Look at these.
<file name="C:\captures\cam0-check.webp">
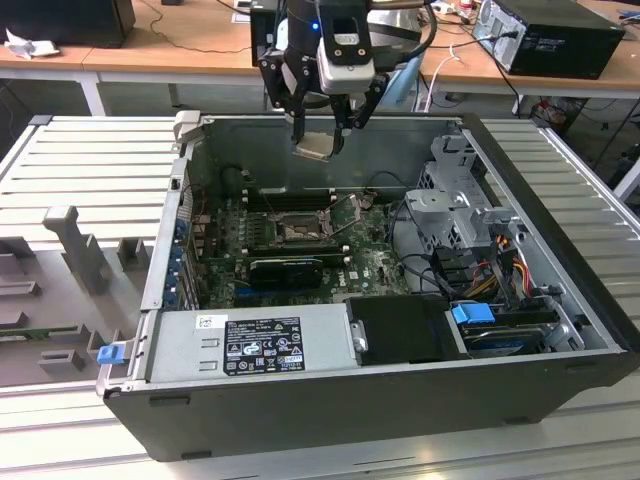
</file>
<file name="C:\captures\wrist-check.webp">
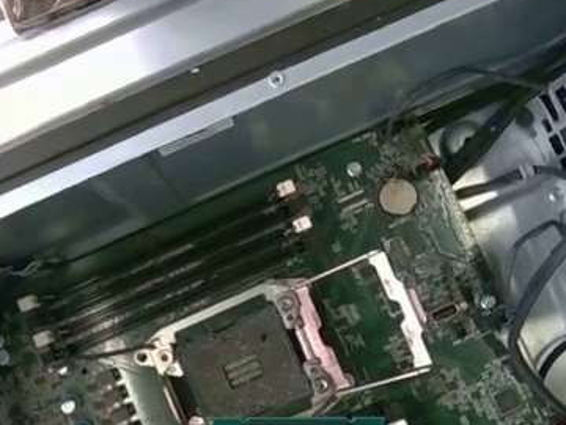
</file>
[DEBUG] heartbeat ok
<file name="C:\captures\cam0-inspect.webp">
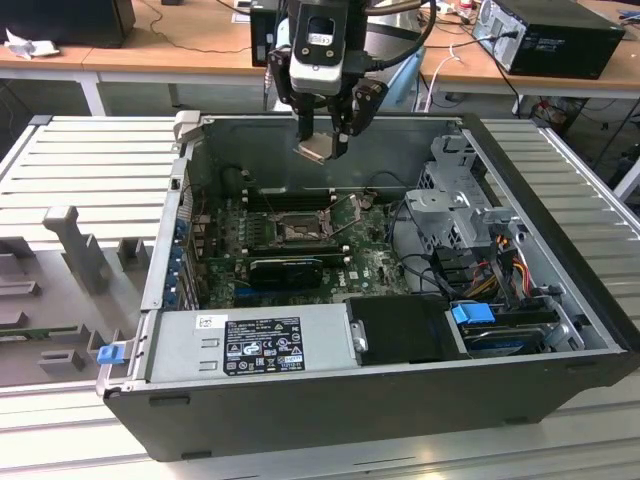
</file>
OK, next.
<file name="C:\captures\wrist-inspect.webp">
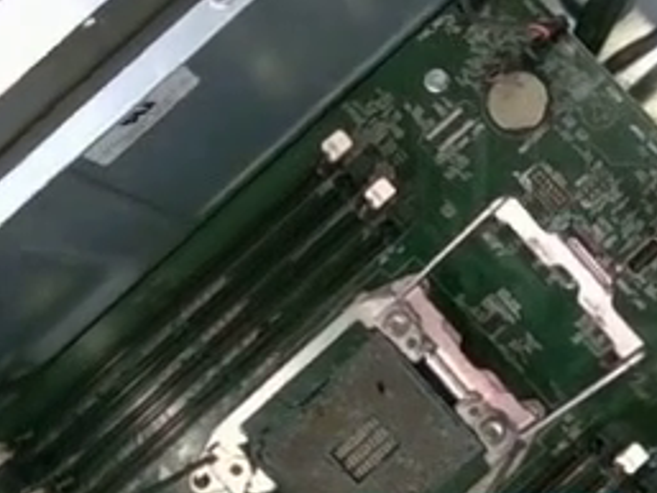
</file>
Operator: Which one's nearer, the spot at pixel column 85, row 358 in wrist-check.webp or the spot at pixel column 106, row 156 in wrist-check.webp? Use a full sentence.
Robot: Between the spot at pixel column 85, row 358 in wrist-check.webp and the spot at pixel column 106, row 156 in wrist-check.webp, the lens is nearest to the spot at pixel column 106, row 156 in wrist-check.webp.
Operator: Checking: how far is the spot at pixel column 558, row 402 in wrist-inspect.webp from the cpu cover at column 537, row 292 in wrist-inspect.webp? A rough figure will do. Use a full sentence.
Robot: As the crow flies, the spot at pixel column 558, row 402 in wrist-inspect.webp to the cpu cover at column 537, row 292 in wrist-inspect.webp is 4 cm.
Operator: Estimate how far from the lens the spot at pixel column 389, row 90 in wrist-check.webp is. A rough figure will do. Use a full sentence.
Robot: The camera sees the spot at pixel column 389, row 90 in wrist-check.webp at a depth of 29 cm.
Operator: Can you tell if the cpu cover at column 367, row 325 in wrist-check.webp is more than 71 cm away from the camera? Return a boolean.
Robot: False
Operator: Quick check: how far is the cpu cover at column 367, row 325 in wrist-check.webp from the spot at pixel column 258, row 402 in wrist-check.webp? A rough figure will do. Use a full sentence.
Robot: As the crow flies, the cpu cover at column 367, row 325 in wrist-check.webp to the spot at pixel column 258, row 402 in wrist-check.webp is 7 cm.
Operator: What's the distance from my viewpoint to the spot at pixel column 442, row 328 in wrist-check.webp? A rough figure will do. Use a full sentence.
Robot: The camera depth at the spot at pixel column 442, row 328 in wrist-check.webp is 33 cm.
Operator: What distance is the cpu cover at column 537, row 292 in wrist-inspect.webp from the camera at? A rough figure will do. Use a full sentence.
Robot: The distance between the lens and the cpu cover at column 537, row 292 in wrist-inspect.webp is 33 cm.
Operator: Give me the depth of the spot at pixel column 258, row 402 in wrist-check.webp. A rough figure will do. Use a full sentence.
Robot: Looking through the camera, the spot at pixel column 258, row 402 in wrist-check.webp is about 32 cm away.
